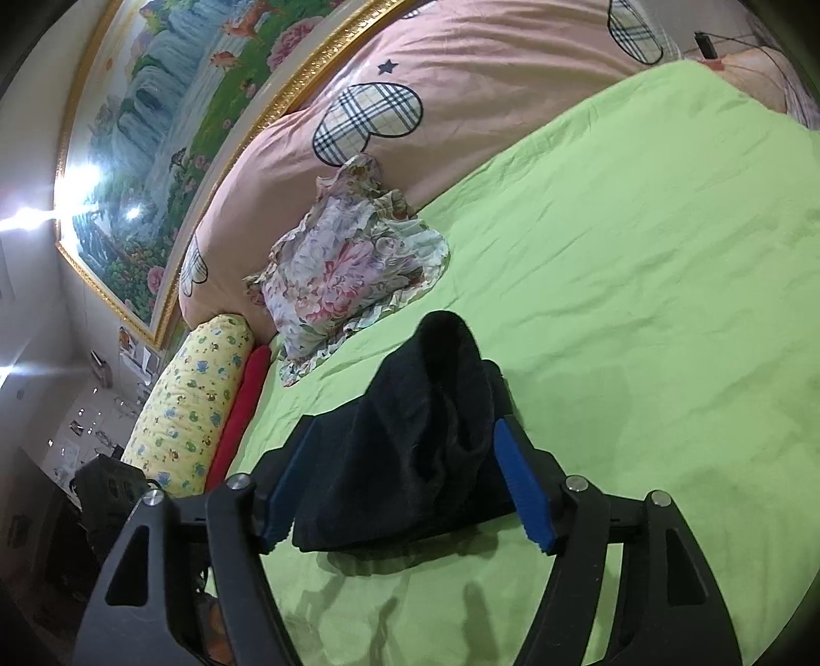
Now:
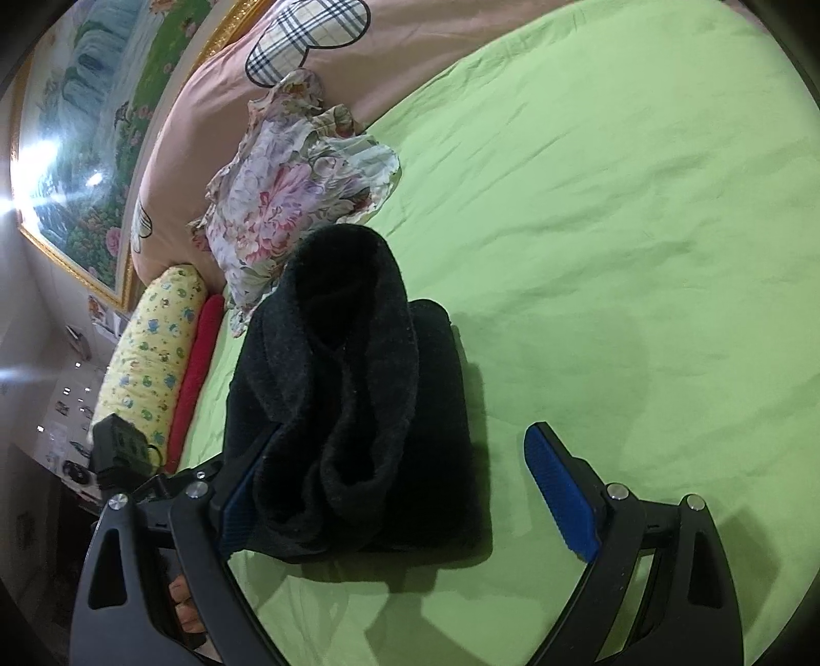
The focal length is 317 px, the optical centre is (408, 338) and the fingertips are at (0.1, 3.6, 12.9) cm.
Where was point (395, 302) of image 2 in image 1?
[473, 359]
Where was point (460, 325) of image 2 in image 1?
[508, 377]
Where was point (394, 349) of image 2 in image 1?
[475, 388]
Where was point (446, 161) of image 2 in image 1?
[489, 251]
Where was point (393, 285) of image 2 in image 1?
[471, 348]
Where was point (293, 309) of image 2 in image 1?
[421, 362]
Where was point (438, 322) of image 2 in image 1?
[495, 374]
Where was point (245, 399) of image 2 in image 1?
[370, 420]
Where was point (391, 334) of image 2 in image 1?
[472, 378]
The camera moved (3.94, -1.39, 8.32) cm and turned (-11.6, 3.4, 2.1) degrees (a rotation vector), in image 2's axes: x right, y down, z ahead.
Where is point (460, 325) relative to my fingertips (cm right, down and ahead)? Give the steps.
Match in image 1: (508, 377)
Lens distortion: too large to triangulate
Estimated depth: about 17.4 cm
Right of the camera = (x - centre x) * depth / focal length = (460 - 408) * 17.4 / 317 = 2.9 cm
Down from the camera = (y - centre y) * depth / focal length = (325 - 338) * 17.4 / 317 = -0.7 cm
From the fingertips = (right, down, depth) - fingertips = (2.9, -0.7, 17.4) - (0.1, 3.6, 12.9) = (2.8, -4.3, 4.5) cm
Between the fingers? no
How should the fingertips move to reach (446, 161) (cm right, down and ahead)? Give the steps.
Match in image 1: (489, 251)
Lens distortion: too large to triangulate
Estimated depth: about 28.3 cm
Right of the camera: about 3.9 cm
Down from the camera: about -18.0 cm
From the fingertips = (right, down, depth) - fingertips = (3.9, -18.0, 28.3) - (0.1, 3.6, 12.9) = (3.8, -21.6, 15.4) cm
Between the fingers? no
